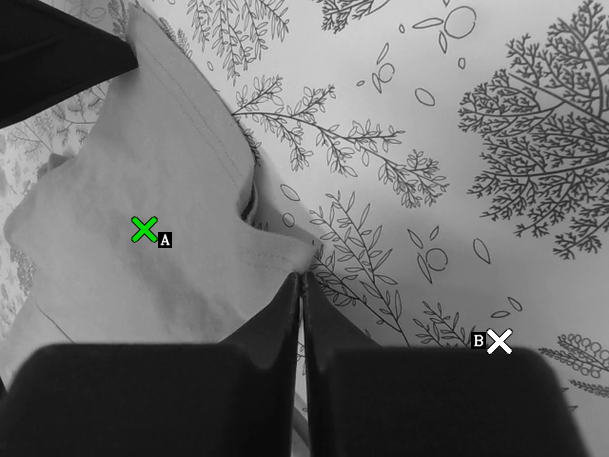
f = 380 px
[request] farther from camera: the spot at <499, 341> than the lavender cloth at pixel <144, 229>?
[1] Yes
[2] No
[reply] [2]
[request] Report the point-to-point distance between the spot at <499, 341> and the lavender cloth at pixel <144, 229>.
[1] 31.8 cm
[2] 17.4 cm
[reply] [2]
